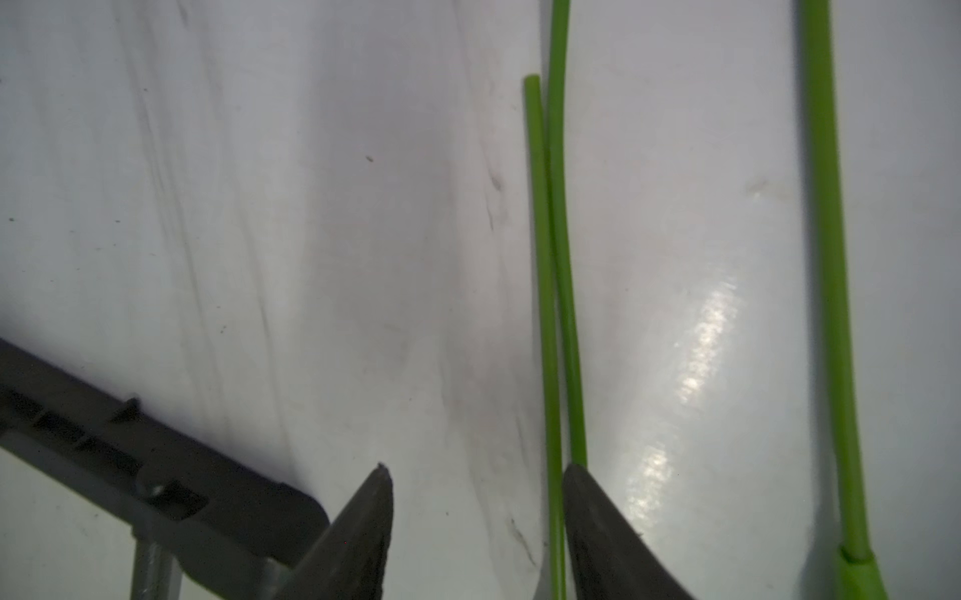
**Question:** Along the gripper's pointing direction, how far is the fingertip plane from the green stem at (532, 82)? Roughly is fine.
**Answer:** around 2 in

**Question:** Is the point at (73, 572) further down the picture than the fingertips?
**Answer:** yes

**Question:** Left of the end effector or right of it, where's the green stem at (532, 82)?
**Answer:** right

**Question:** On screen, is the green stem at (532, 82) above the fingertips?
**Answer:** yes

